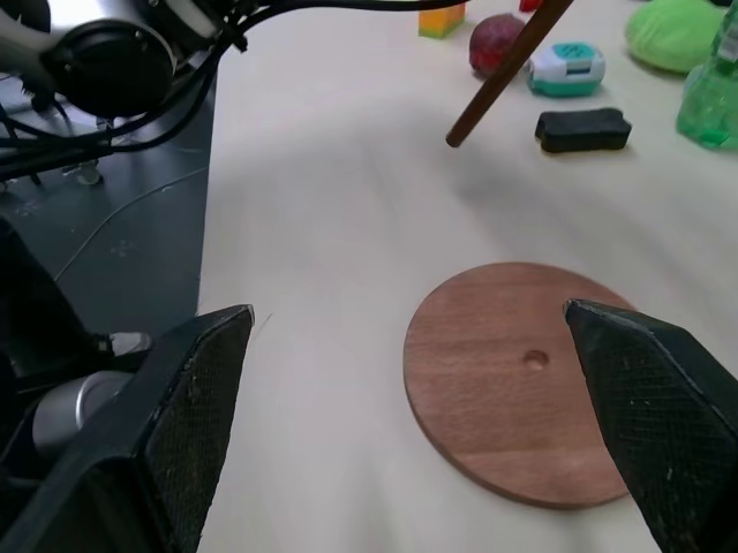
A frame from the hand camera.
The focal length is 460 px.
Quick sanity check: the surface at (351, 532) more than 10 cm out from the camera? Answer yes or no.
Yes.

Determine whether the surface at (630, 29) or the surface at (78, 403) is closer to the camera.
The surface at (78, 403).

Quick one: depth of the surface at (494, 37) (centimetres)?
43.8 cm.

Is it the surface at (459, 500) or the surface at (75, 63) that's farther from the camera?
The surface at (75, 63).

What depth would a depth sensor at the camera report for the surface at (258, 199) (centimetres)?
35.8 cm.

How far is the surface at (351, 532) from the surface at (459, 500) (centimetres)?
5.1 cm.

